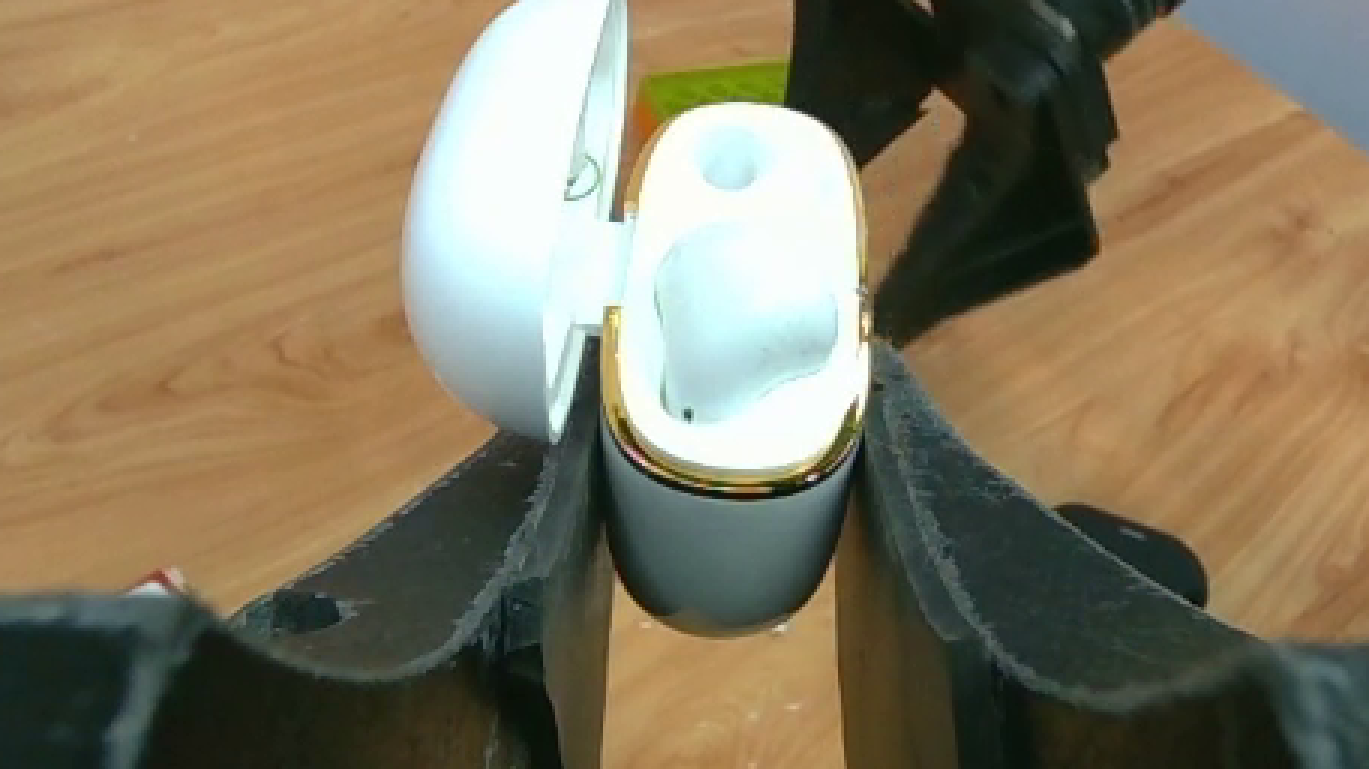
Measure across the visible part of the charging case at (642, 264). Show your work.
Real span ≈ 4.7 cm
Opposite edges: (462, 65), (843, 486)
Span in pixels = √((843 - 462)² + (486 - 65)²) = 568 px
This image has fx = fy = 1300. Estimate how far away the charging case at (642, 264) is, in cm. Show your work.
Distance = focal length × real span / span in pixels = 1300 × 4.7 / 568 = 10.8 cm
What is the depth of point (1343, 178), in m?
0.730
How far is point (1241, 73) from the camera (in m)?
0.789
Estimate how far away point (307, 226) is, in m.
0.519
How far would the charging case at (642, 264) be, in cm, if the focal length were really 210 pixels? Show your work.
Distance = focal length × real span / span in pixels = 210 × 4.7 / 568 = 1.7 cm
